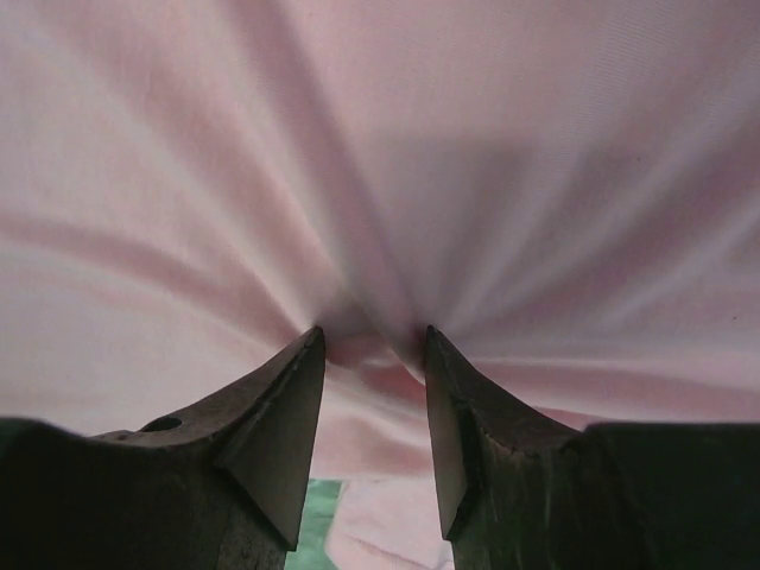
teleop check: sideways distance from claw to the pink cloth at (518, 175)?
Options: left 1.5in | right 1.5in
right 1.5in
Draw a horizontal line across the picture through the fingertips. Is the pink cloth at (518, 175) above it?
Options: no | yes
yes
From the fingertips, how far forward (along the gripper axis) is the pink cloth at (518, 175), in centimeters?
1.3cm
